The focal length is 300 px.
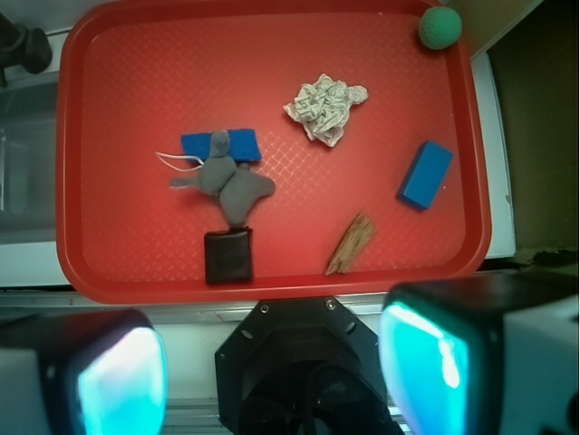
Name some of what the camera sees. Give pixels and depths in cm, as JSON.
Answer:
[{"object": "black block", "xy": [227, 256], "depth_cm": 26.2}, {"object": "blue block", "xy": [425, 174], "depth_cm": 27.5}, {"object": "white paper", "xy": [324, 106], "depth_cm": 26.9}, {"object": "grey plush toy", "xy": [227, 185], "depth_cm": 25.7}, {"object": "red tray", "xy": [62, 181], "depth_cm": 26.7}]

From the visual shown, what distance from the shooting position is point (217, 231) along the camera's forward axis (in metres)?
0.277

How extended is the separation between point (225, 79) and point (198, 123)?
52 mm

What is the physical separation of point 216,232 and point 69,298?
0.525 ft

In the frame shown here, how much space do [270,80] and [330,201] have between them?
13.3 cm

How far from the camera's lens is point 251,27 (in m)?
0.294

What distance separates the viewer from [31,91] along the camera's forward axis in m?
0.296

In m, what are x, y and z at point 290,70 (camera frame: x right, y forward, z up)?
(0.015, 0.291, 0.150)

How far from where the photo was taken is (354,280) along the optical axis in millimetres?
262

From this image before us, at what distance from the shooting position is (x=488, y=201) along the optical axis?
0.271 m

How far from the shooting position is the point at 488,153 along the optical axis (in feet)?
0.947

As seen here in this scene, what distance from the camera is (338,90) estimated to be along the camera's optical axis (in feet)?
0.887

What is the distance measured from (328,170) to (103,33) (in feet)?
0.905

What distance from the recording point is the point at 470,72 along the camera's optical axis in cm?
28.0

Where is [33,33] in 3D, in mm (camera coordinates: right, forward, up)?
(-254, 277, 198)
